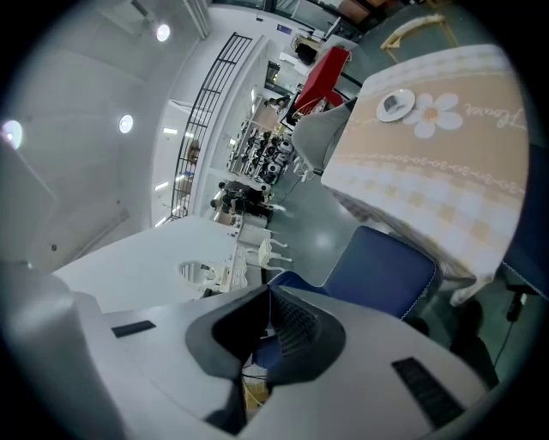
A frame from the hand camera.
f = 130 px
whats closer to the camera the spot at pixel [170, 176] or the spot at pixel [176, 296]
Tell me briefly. The spot at pixel [176, 296] is closest.
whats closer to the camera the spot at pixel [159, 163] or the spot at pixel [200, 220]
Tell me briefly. The spot at pixel [200, 220] is closest.
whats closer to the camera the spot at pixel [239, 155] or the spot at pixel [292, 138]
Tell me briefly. The spot at pixel [292, 138] is closest.
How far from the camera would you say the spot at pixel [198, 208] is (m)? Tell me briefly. It's roughly 4.76 m from the lens.
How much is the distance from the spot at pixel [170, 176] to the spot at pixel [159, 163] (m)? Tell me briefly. I get 0.79 m.
